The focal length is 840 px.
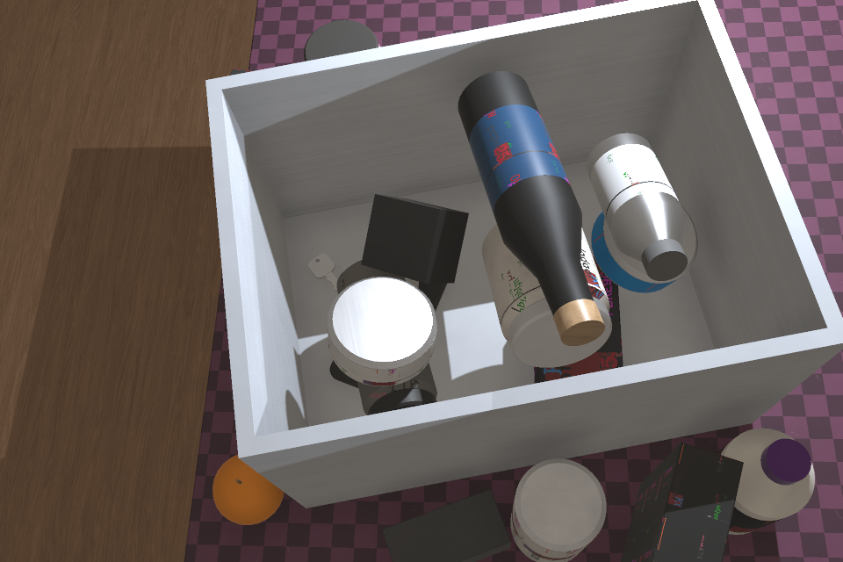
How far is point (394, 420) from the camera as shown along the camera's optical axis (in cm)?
54.0

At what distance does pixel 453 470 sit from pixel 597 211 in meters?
0.300

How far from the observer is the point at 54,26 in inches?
74.07

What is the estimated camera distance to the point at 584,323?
543mm

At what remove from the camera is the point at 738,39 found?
902 mm

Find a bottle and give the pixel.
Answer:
[530, 197]

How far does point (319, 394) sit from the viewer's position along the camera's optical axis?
776 mm

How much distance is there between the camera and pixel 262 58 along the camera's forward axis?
937 mm

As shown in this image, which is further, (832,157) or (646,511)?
(832,157)

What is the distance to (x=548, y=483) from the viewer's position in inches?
24.14

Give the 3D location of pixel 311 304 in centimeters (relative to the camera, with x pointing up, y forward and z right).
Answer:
(-2.2, 81.2, -10.6)

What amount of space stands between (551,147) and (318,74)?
0.191 m

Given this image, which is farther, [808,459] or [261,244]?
[261,244]

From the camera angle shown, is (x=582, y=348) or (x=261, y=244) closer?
(x=582, y=348)

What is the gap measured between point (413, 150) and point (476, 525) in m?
0.338

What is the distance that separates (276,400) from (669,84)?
1.450 feet

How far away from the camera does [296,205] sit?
0.831 m

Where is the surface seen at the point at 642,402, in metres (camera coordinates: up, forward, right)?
(-0.086, 0.593, 0.156)

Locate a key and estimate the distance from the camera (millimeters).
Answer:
(323, 269), 823 millimeters
